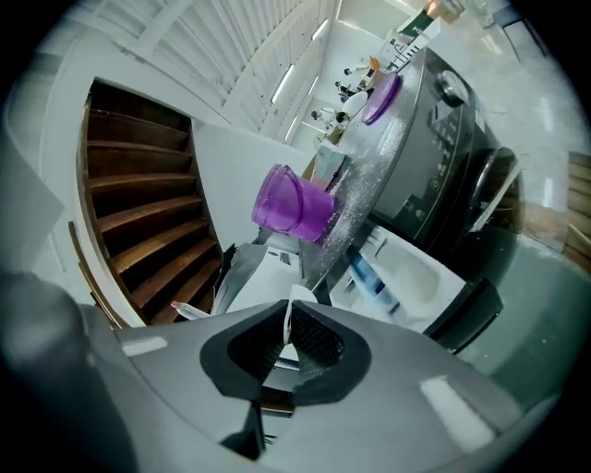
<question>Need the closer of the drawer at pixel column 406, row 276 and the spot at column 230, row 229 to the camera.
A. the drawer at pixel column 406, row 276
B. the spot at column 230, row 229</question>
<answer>A</answer>
